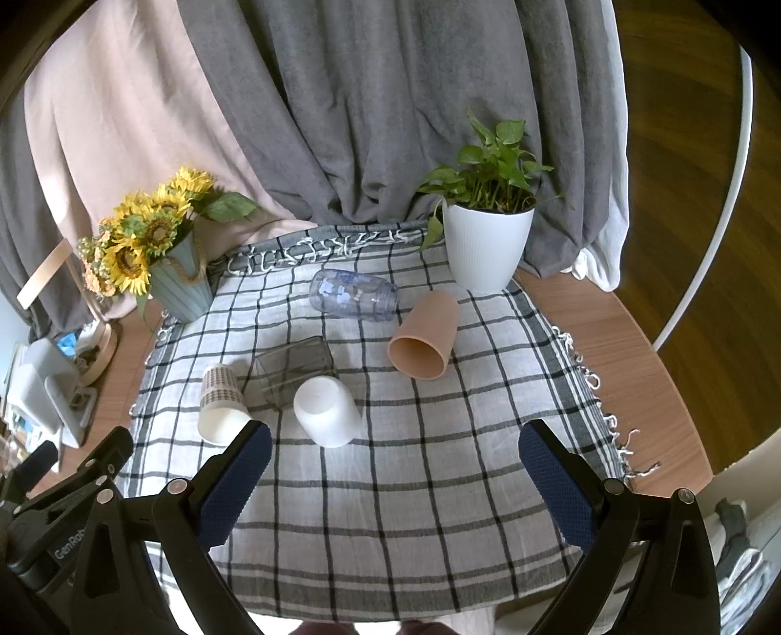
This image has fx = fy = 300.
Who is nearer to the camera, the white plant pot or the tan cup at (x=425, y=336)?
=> the tan cup
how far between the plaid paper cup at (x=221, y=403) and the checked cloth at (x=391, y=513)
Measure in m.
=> roughly 0.225 m
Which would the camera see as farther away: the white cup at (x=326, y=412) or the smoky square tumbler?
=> the smoky square tumbler
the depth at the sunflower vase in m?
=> roughly 0.435 m
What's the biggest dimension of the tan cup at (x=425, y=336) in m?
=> roughly 0.121 m
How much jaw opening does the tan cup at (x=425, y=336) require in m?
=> roughly 0.067 m
